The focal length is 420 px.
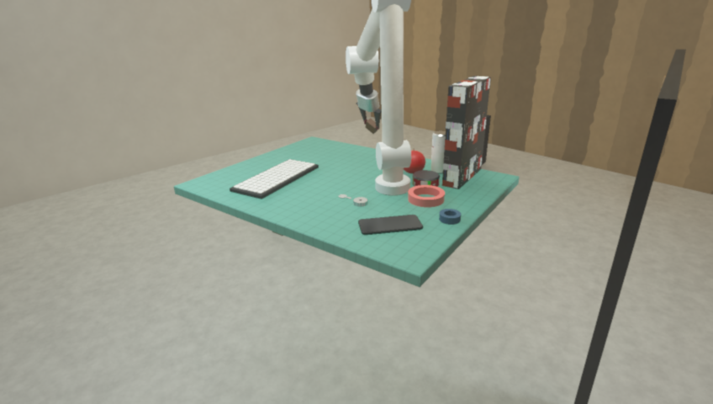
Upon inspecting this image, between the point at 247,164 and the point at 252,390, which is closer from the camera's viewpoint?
the point at 247,164

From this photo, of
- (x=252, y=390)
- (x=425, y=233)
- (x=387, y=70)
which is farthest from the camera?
(x=252, y=390)

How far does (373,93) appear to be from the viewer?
137.8 cm

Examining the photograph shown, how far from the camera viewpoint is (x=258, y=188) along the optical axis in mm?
1277

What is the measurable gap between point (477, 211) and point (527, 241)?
5.635 ft

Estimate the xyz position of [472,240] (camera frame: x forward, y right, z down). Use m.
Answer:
(2.688, 0.743, 0.246)

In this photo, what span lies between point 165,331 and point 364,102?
57.58 inches

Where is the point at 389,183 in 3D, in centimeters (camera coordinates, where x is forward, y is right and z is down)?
(124.6, 9.9, -5.6)

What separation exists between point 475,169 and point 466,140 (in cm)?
17.3

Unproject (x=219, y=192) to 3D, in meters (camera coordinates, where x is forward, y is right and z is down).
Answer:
(1.305, -0.426, -0.030)

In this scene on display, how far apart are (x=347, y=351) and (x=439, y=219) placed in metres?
1.001

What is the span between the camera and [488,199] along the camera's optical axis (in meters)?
1.209

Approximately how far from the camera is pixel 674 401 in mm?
1576

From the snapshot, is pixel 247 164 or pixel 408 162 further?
pixel 247 164

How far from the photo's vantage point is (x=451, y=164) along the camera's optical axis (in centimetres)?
126.1

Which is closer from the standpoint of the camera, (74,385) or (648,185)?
(648,185)

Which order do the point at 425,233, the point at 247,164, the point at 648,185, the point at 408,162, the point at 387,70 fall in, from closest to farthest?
the point at 648,185
the point at 425,233
the point at 387,70
the point at 408,162
the point at 247,164

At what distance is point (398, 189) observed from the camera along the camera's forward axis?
123.6 cm

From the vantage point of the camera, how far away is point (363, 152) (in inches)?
63.93

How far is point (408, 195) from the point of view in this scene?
1217mm

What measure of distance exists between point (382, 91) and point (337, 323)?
4.051 feet

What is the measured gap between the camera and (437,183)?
4.214ft

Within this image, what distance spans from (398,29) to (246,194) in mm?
644
